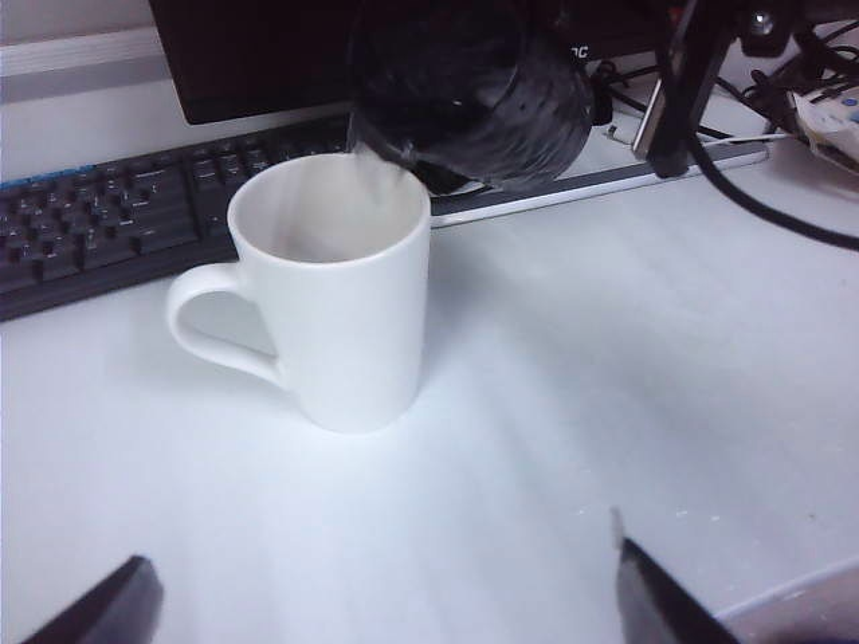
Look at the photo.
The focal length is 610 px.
### Shift the hand to face the black cup at 470,87: how much over and up or down? Round it.
1 inch to the right, then 2 inches up

### Where's the keyboard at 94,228 relative to the claw, left or right?
left

### The white cup at 337,309 is to the right of the end effector, true? Yes or no?
no

